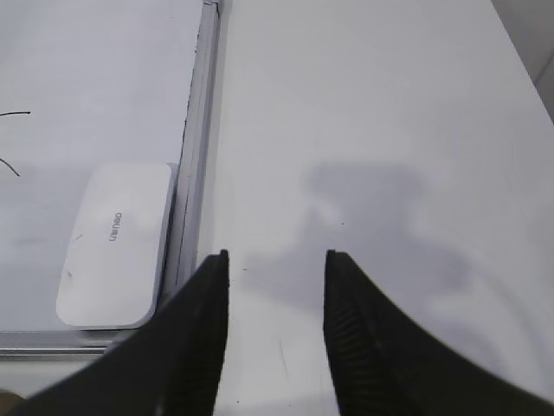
(1) Compute the depth of the spot at pixel <10, 195> in camera coordinates. Use a full sentence.
Solution: The camera is separated from the spot at pixel <10, 195> by 35.9 cm.
(2) For this image, determine the depth of the spot at pixel <228, 183>. Use a full sentence.
Solution: The spot at pixel <228, 183> has a depth from the camera of 37.9 cm.
(3) For this image, determine the depth of the spot at pixel <88, 241>. Use a full sentence.
Solution: Seen from the camera, the spot at pixel <88, 241> lies at a depth of 29.5 cm.
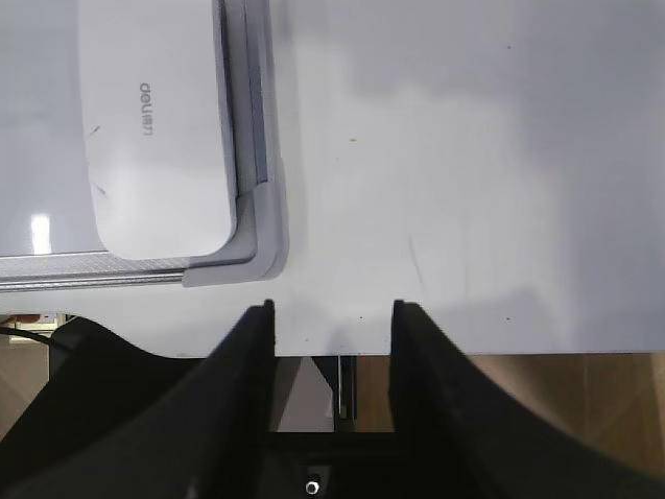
(4) Compute the depth of the spot at pixel <164, 365> in camera coordinates. Use a full sentence.
Solution: The camera is separated from the spot at pixel <164, 365> by 28.2 cm.
(5) For this image, determine the depth of the spot at pixel <193, 391>. Use a full sentence.
Solution: The spot at pixel <193, 391> has a depth from the camera of 8.2 cm.
(6) For this image, determine the depth of the spot at pixel <119, 19>. Use a full sentence.
Solution: Seen from the camera, the spot at pixel <119, 19> lies at a depth of 22.4 cm.
